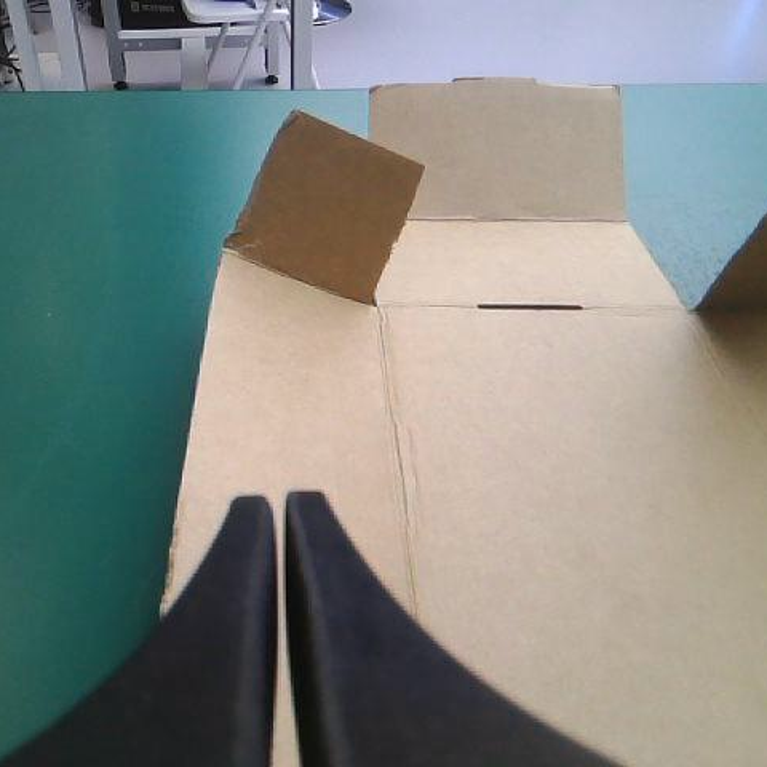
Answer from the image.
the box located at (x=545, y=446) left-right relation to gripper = Right
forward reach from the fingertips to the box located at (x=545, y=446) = 0.24m
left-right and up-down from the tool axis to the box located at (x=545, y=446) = 0.13m to the right, 0.11m down
